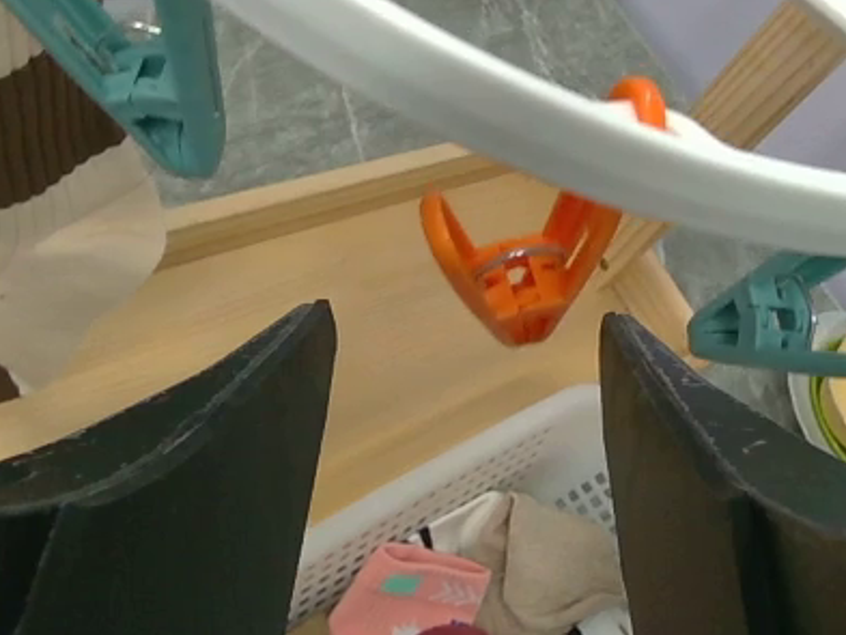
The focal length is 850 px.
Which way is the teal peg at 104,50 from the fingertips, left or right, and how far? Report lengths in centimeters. left by 7.1 cm
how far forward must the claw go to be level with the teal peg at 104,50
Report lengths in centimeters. 4.7 cm
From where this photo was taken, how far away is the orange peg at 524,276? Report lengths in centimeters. 14.4 cm
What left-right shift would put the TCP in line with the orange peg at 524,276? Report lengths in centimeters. right by 1.0 cm
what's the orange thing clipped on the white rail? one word clothespin
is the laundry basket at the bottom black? no, it's white
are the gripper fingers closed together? No, there's a wide gap between them.
